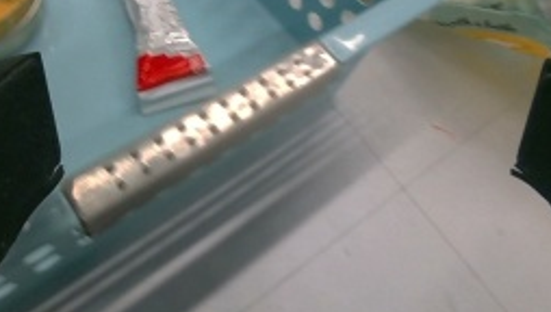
The z-distance from the camera to the spot at pixel (137, 271) is 17.8 cm.
Of the two, the spot at pixel (24, 167) and the spot at pixel (218, 53), the one nearest the camera is the spot at pixel (24, 167).
distance from the spot at pixel (137, 271) to the spot at pixel (330, 306) is roughly 7.5 cm
The nearer to the camera, of the spot at pixel (72, 20) and the spot at pixel (215, 287), is the spot at pixel (215, 287).
The distance from the spot at pixel (218, 53) to the spot at pixel (244, 170) is 6.1 cm.
Seen from the camera, the spot at pixel (330, 306) lies at a depth of 19.0 cm.
